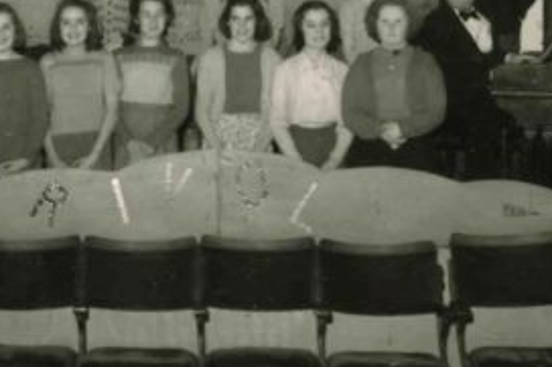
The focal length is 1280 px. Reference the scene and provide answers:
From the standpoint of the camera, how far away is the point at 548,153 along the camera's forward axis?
5365 millimetres

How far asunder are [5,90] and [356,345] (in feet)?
5.55

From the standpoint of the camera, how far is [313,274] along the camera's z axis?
15.1 feet

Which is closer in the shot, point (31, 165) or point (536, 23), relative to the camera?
point (31, 165)

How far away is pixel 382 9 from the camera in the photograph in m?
5.14

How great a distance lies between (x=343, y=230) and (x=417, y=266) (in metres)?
0.39

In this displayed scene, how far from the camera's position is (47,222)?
4.83 m

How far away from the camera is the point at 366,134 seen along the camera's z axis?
16.7 ft

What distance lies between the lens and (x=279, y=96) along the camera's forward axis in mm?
5165

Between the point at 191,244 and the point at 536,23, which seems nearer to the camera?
the point at 191,244

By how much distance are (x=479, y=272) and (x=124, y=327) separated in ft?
4.32

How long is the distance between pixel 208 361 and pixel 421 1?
2.18m

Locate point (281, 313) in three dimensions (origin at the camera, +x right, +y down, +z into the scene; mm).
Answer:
(17, 482, 4836)

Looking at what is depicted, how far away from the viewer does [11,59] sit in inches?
200

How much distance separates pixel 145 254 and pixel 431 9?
1.99m

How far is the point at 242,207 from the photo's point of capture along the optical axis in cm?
484

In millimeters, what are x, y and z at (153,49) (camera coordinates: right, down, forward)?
(-509, -556, 5295)

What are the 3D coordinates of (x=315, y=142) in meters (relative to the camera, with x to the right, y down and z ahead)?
(0.16, -0.16, 5.19)

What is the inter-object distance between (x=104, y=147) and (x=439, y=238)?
56.3 inches

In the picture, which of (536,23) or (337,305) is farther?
(536,23)

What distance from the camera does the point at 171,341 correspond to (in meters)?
4.84
